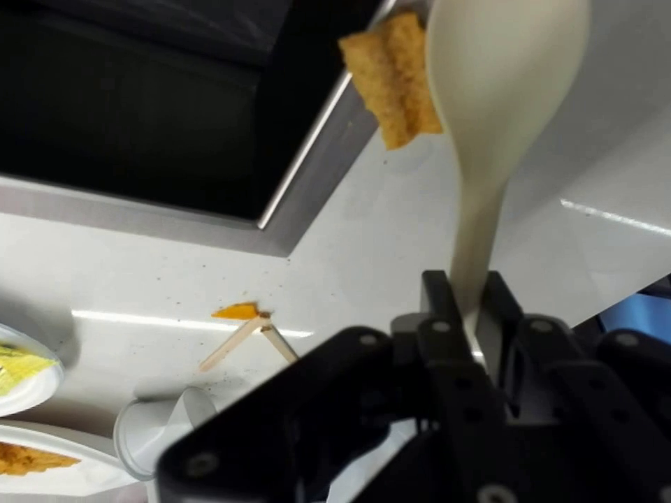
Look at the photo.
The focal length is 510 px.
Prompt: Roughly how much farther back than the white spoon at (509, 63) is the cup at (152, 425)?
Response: Estimated 18.6 centimetres.

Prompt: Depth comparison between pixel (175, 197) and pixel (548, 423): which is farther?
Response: Probably pixel (175, 197).

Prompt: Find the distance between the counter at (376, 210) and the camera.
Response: Approximately 19.3 centimetres.

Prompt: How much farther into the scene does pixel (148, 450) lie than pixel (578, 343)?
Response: It's 18.8 centimetres farther away.

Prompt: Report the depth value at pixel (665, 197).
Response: Looks like 20.4 centimetres.

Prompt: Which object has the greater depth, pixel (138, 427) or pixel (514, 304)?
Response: Pixel (138, 427) is farther.

